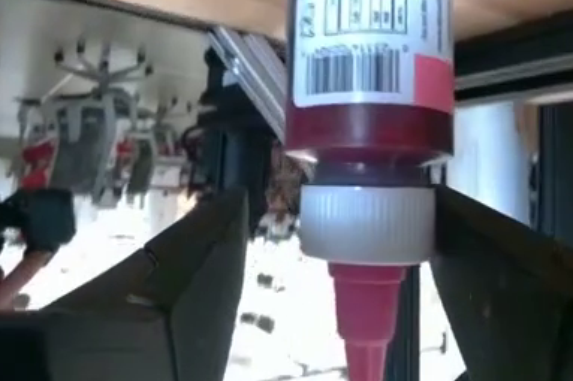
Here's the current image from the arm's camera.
how far to strafe and how far to raise or lower to aim at the pink nozzle near column 362, row 310
Use a full sentence.

Depth aside, aligning with the pink nozzle near column 362, row 310 needs a move of 0.1 centimeters to the right and 0.7 centimeters down.

The white collar near column 365, row 218 is how far from the camera? Use a full sentence.

The white collar near column 365, row 218 lies at roughly 8.8 centimeters from the camera.

What's the move from fingertips to the red-labelled bottle near column 365, row 41, per gripper axis? Use a full sentence.

The arm brings its fingertips to the red-labelled bottle near column 365, row 41 by translating the gripper 0.1 centimeters to the right, 4.0 centimeters up and 0.8 centimeters back.

